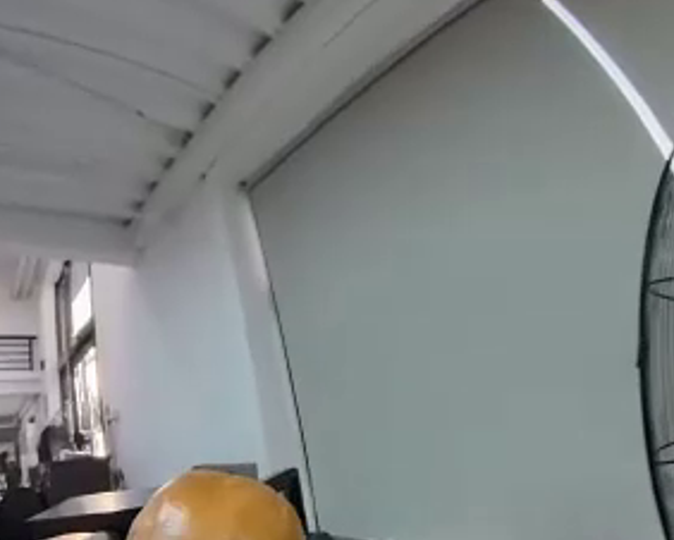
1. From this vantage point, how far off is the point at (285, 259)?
roughly 2.1 m
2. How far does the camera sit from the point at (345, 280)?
roughly 1.8 m
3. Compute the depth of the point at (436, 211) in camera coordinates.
roughly 1.6 m
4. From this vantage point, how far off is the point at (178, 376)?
roughly 2.2 m
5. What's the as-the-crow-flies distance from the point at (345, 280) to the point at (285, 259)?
roughly 0.4 m
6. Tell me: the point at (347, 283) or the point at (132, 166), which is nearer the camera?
the point at (347, 283)
